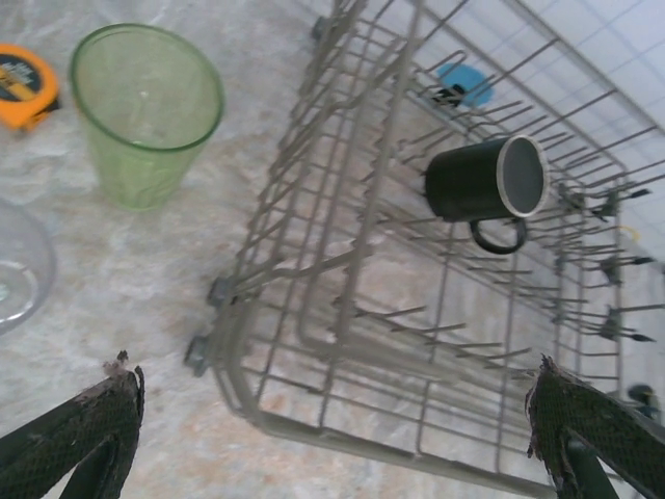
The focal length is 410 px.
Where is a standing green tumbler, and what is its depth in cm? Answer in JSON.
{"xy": [148, 109], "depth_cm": 28.5}
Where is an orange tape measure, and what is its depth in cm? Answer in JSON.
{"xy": [26, 83], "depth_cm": 31.3}
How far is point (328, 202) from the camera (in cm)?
43.9
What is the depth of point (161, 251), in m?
0.349
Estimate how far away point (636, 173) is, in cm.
63.2
